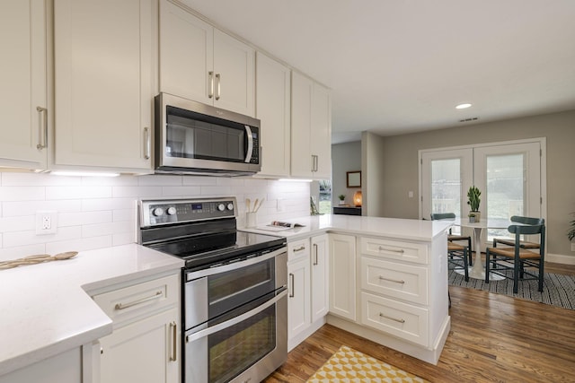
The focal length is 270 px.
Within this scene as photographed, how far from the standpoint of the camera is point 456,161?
514 centimetres

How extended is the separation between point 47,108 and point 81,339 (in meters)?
1.04

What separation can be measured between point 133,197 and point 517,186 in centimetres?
565

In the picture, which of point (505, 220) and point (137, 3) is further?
point (505, 220)

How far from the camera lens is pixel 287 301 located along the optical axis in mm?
1916

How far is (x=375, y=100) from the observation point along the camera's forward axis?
3.52 metres

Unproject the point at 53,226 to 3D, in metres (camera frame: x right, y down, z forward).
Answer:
(-1.22, 0.18, 1.40)

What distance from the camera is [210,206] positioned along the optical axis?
2.01m

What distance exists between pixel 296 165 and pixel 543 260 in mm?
3201

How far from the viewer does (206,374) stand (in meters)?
1.37

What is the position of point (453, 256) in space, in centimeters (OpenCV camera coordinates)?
(282, 111, 456)

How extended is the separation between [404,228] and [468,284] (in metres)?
2.01

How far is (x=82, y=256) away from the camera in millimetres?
1387

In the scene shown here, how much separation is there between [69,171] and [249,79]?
131cm

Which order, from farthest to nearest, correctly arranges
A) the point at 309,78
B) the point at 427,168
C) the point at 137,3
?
the point at 427,168, the point at 309,78, the point at 137,3

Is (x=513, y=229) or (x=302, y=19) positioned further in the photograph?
(x=513, y=229)

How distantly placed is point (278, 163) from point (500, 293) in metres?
3.06

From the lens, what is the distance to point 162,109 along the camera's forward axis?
57.4 inches

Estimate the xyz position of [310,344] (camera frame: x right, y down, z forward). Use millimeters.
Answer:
(186, 1248, 2180)

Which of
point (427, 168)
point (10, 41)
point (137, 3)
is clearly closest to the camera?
point (10, 41)

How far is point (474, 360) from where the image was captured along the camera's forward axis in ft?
6.41

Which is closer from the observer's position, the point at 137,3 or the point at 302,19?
the point at 137,3

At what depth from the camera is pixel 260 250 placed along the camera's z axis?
1.67 meters
